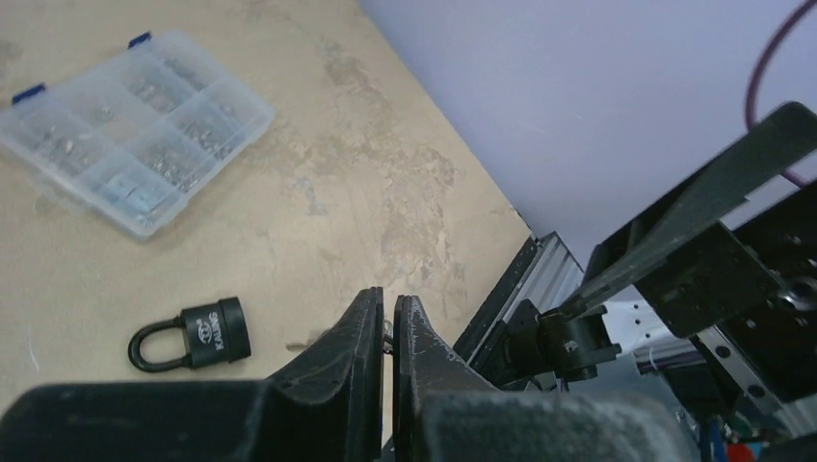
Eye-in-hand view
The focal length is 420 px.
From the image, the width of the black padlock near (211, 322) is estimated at 4.8 centimetres.
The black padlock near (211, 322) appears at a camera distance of 35.6 centimetres.
